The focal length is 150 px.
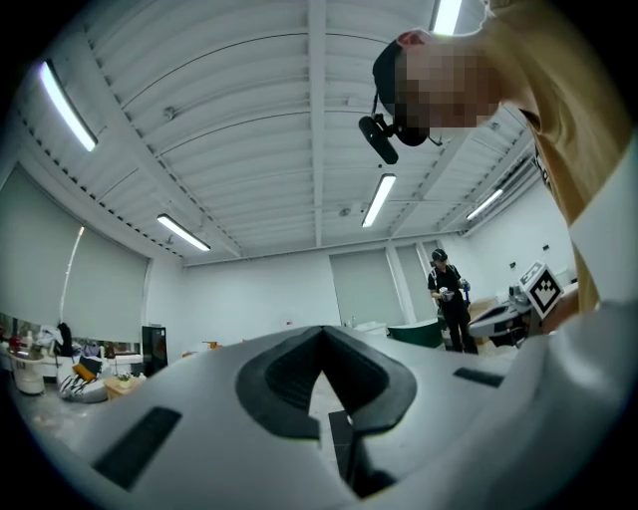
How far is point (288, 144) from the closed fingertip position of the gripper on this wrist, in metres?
1.774

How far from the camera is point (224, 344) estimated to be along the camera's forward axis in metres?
2.662

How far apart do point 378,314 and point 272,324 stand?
231.3 centimetres

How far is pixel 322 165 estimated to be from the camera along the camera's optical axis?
1.526 m

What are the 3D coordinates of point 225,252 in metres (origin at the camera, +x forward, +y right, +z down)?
(3.307, -2.285, -0.040)

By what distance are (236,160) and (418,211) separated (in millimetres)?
3440

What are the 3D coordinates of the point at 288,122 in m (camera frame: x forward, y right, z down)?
(1.130, -0.295, -1.248)

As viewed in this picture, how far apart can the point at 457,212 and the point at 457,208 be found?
0.327ft

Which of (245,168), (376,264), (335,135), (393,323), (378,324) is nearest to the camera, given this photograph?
(335,135)

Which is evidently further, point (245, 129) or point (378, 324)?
point (378, 324)

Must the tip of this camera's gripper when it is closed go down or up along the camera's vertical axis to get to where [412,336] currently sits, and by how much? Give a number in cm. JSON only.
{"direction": "down", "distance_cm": 141.5}

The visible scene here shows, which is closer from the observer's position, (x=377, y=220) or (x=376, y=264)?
(x=377, y=220)

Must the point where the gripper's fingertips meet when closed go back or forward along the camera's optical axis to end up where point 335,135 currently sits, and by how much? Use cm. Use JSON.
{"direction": "forward", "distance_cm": 123.1}

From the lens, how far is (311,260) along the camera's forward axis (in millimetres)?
3456

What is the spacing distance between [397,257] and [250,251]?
357.9cm

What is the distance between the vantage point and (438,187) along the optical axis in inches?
86.41

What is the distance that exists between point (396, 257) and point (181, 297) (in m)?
5.556

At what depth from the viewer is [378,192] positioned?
1.813 meters

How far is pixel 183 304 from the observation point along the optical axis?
2879 mm

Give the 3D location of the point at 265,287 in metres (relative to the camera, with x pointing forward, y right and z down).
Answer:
(3.185, -1.203, 0.739)

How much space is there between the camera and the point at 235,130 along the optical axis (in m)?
1.086

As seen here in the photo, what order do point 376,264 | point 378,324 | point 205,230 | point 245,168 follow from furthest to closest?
point 376,264
point 378,324
point 205,230
point 245,168

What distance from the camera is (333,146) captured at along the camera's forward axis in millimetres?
1461

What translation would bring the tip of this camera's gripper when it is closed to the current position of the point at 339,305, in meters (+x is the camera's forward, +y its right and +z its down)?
(3.057, 0.417, 1.066)

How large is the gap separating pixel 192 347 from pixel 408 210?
545.6cm

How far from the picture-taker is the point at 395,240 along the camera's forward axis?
3.722 m
